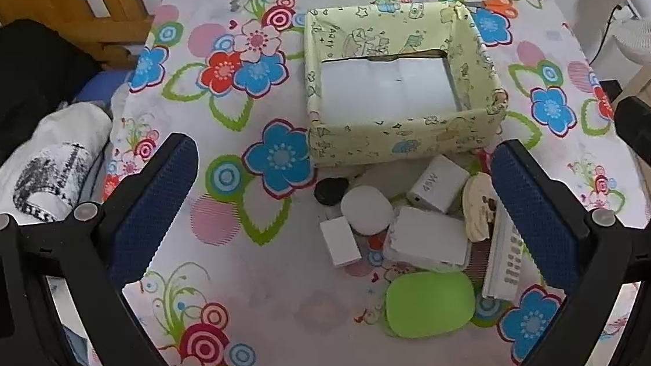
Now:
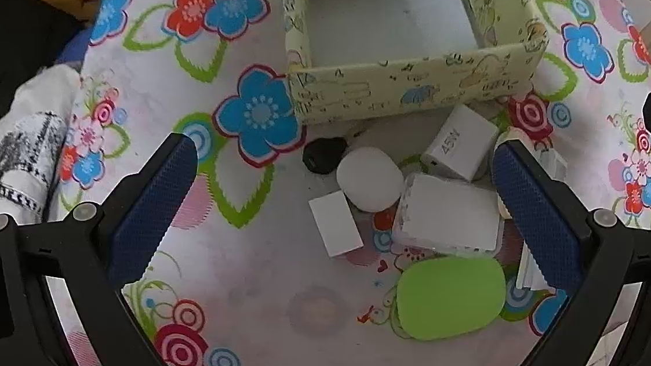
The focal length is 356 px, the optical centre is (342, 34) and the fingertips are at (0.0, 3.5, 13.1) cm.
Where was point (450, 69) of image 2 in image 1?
[429, 127]
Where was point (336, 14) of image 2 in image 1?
[343, 80]
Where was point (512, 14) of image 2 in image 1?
[482, 85]
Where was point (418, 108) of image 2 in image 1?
[405, 157]
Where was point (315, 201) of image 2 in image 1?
[325, 223]
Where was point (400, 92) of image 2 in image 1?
[391, 144]
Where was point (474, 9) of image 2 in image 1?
[454, 78]
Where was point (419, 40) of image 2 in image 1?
[409, 103]
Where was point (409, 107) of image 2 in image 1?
[398, 155]
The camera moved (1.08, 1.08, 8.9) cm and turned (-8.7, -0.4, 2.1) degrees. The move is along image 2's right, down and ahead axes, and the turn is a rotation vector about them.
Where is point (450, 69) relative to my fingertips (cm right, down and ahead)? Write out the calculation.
Same point in image 1: (429, 127)
Lens distortion: small
Corrected for the turn = (429, 127) rotated by (8.7, 0.4, -2.1) degrees = (432, 68)
Disparity in x = 432 - 450 = -18 px
Pixels from centre = 432 - 342 = 90 px
Depth = (focal length * move right - pixels from centre * move ahead) / disparity = (356 * 1.08 - 90 * 8.9) / (-18) = (384.48 - 801) / (-18) = -416.52 / (-18) = 23.1 cm
Right of the camera: about 7.3 cm
Down from the camera: about 2.3 cm
From the fingertips = (right, down, depth) - fingertips = (7.3, 2.3, 23.1) - (0.0, 3.5, 13.1) = (7.3, -1.2, 10.0) cm
Is that point where the fingertips would close? no
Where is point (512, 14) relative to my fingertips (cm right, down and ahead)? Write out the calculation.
Same point in image 1: (482, 85)
Lens distortion: too large to triangulate
Depth: about 28.0 cm
Right of the camera: about 14.6 cm
Down from the camera: about -1.7 cm
From the fingertips = (right, down, depth) - fingertips = (14.6, -1.7, 28.0) - (0.0, 3.5, 13.1) = (14.6, -5.2, 14.9) cm
Is that point where the fingertips would close? no
